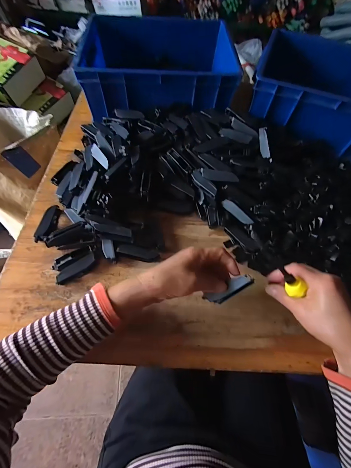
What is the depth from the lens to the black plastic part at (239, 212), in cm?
39.6
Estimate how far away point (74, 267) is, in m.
0.344
